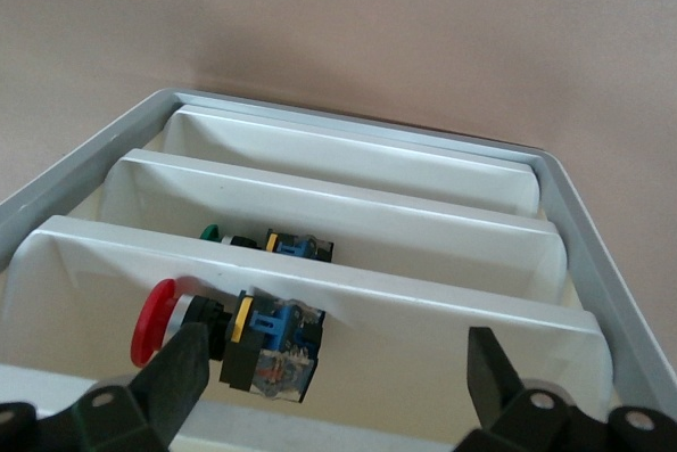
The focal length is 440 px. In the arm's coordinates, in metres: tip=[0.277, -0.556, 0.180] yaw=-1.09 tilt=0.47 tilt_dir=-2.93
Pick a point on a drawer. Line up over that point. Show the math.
Drawer: pixel (339, 304)
Where the gripper would land: (351, 290)
Offset right in the picture ≈ -0.006 m
Offset up in the picture ≈ -0.007 m
Picture right, in the arm's axes = (cos(yaw), sin(yaw)) = (cos(-1.09), sin(-1.09)) = (0.462, -0.887)
Picture up, in the arm's axes = (-sin(yaw), cos(yaw)) = (0.887, 0.462)
Move = offset right * picture right + offset up * picture up = -0.006 * (0.462, -0.887) + (-0.007) * (0.887, 0.462) = (-0.009, 0.002) m
Goal = tip + move = (0.277, -0.556) + (-0.009, 0.002) = (0.268, -0.554) m
Length of the move = sqrt((-0.009)^2 + 0.002^2) = 0.009 m
Lined up before moving (within 0.02 m)? 0.009 < 0.02, so yes
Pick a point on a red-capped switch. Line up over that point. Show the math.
Red-capped switch: pixel (221, 331)
Where the gripper would land: (351, 290)
Offset right in the picture ≈ -0.055 m
Offset up in the picture ≈ -0.013 m
Picture right, in the arm's axes = (cos(yaw), sin(yaw)) = (cos(-1.09), sin(-1.09)) = (0.462, -0.887)
Picture up, in the arm's axes = (-sin(yaw), cos(yaw)) = (0.887, 0.462)
Move = offset right * picture right + offset up * picture up = -0.055 * (0.462, -0.887) + (-0.013) * (0.887, 0.462) = (-0.037, 0.043) m
Goal = tip + move = (0.277, -0.556) + (-0.037, 0.043) = (0.240, -0.513) m
Length of the move = sqrt((-0.037)^2 + 0.043^2) = 0.057 m
Lined up before moving (within 0.02 m)? 0.057 >= 0.02, so no
